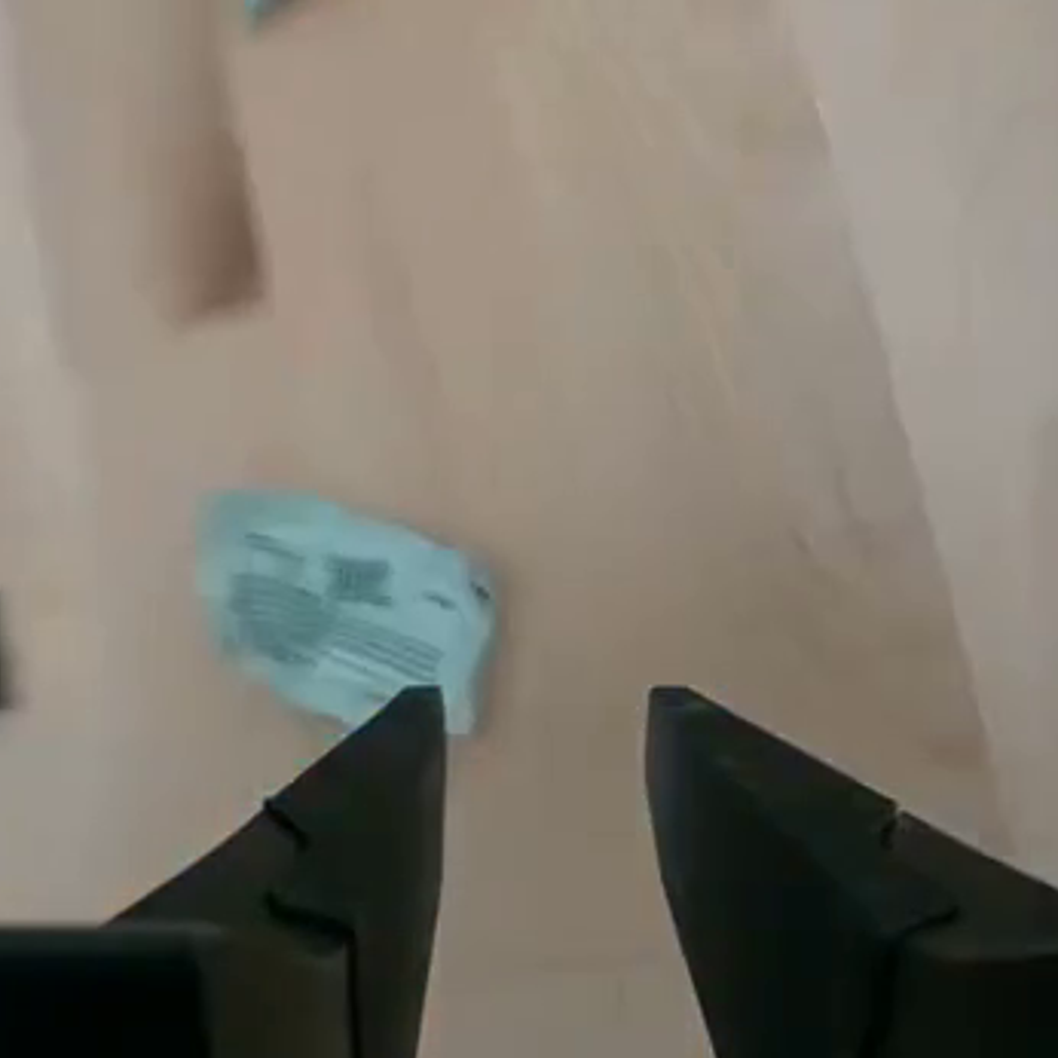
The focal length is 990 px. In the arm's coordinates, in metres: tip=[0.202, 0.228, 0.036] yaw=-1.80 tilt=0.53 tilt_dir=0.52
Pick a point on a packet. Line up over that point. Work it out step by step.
Packet: pixel (350, 613)
Where the gripper would land: (626, 687)
Error right in the image ~ -0.045 m
Error up in the image ~ 0.010 m
Image right, in the arm's axes = (cos(yaw), sin(yaw)) = (cos(-1.80), sin(-1.80)) = (-0.227, -0.974)
Image up, in the arm's axes = (-sin(yaw), cos(yaw)) = (0.974, -0.227)
Move = error right * image right + error up * image up = -0.045 * (-0.227, -0.974) + 0.010 * (0.974, -0.227) = (0.020, 0.042) m
Target = tip + move = (0.202, 0.228) + (0.020, 0.042) = (0.222, 0.270) m
Distance to move = sqrt(0.020**2 + 0.042**2) = 0.047 m
Lined up before moving (within 0.02 m)? 0.047 >= 0.02, so no
